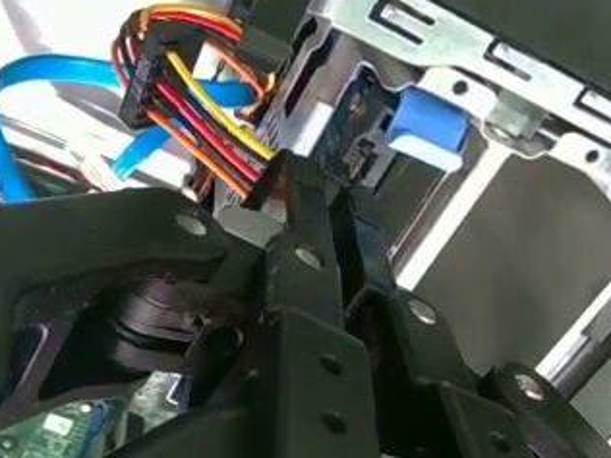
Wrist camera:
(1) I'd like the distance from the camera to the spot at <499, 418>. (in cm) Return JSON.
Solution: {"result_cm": 9.8}
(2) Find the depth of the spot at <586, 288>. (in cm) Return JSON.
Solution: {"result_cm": 19.0}
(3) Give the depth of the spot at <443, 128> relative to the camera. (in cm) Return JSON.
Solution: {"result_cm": 16.8}
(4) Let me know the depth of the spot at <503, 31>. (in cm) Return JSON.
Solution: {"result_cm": 14.3}
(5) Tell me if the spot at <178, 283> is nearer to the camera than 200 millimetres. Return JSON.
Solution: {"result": true}
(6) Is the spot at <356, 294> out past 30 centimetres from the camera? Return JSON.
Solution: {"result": false}
